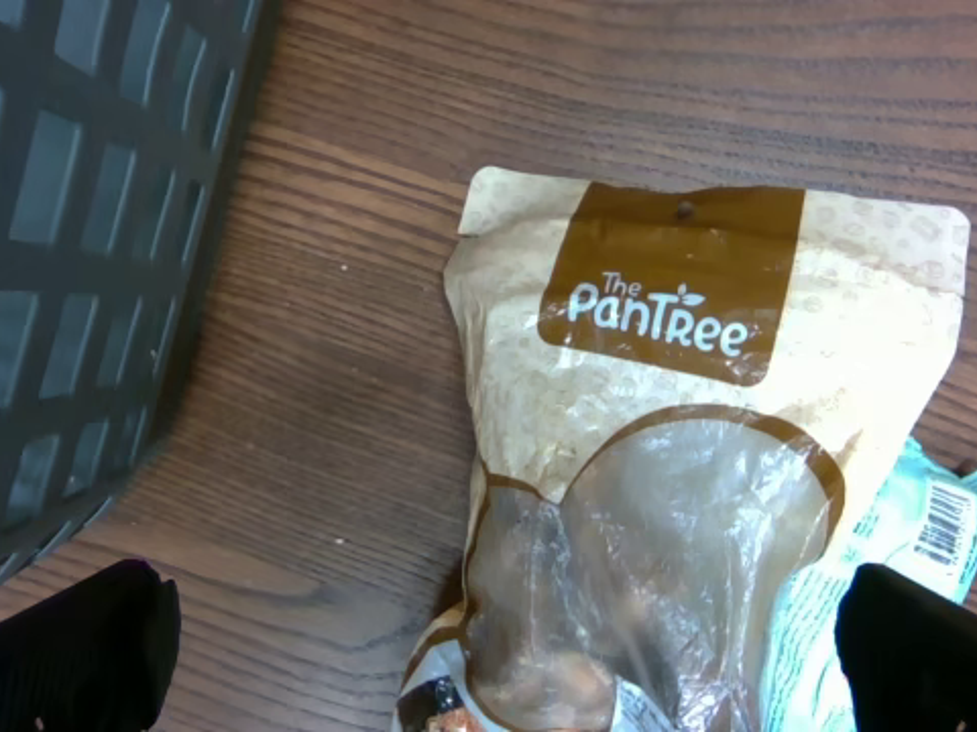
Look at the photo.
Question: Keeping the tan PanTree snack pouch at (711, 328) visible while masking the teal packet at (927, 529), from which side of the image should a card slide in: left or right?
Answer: right

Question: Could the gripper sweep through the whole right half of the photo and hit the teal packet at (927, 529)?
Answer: yes

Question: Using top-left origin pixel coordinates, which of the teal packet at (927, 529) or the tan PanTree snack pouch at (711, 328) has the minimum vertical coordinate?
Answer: the tan PanTree snack pouch

